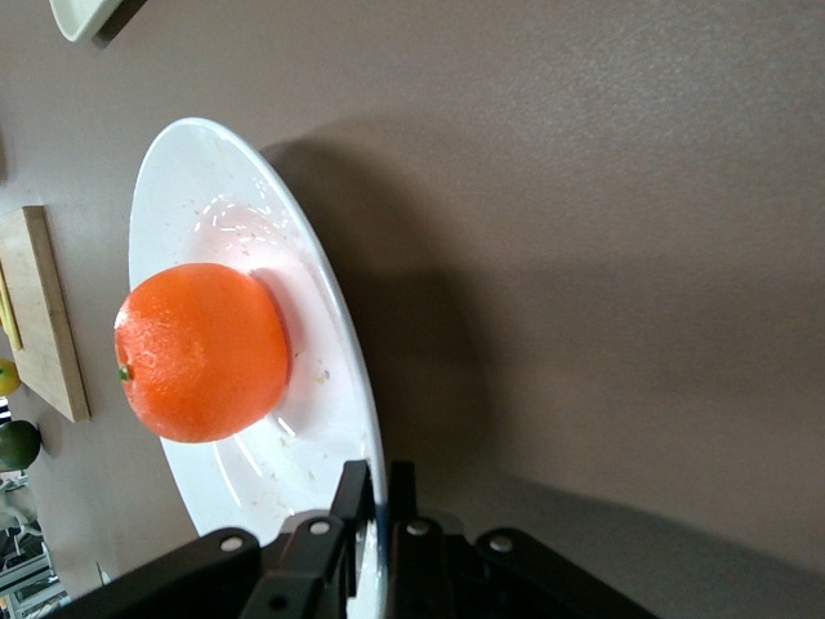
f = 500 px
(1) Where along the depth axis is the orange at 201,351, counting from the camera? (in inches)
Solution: Estimated at 7.1 inches.
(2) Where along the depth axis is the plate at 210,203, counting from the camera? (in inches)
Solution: Estimated at 8.2 inches.
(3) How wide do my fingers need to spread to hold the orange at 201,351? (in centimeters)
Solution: That'd be about 6.2 centimeters.
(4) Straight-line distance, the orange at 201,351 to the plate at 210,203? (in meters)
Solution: Around 0.067 meters.
